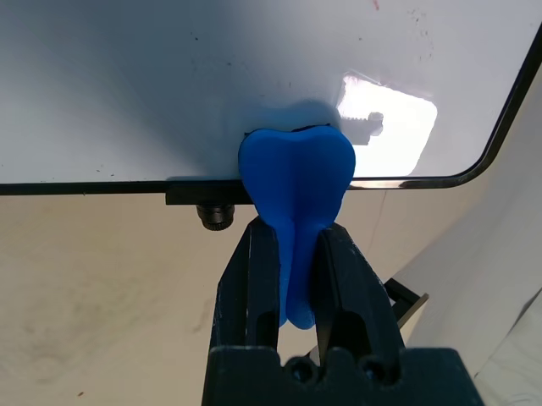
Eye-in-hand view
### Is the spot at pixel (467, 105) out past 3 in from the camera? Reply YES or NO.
YES

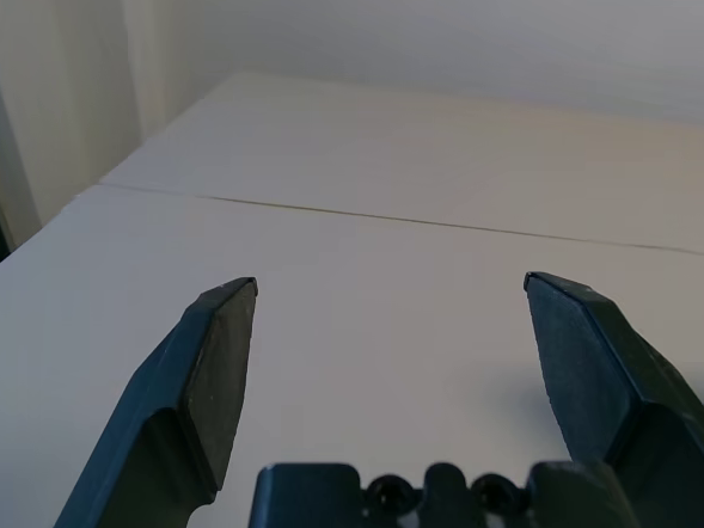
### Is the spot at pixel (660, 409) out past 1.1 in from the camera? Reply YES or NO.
YES

